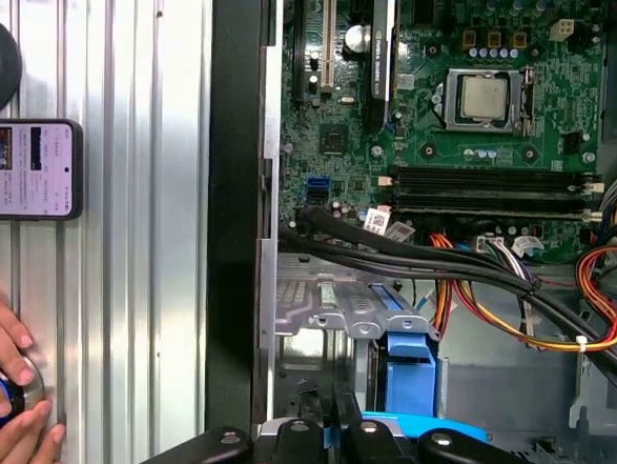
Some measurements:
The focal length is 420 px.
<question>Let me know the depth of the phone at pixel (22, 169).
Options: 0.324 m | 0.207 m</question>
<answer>0.324 m</answer>
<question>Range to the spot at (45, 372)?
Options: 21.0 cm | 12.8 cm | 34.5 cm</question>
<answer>34.5 cm</answer>
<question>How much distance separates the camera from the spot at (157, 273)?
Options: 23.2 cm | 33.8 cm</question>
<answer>33.8 cm</answer>
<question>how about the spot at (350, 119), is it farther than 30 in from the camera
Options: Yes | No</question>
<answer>No</answer>
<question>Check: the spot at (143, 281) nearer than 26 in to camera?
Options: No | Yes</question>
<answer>Yes</answer>
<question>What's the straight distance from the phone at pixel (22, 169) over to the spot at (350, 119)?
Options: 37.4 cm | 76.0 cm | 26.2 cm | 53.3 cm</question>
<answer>26.2 cm</answer>
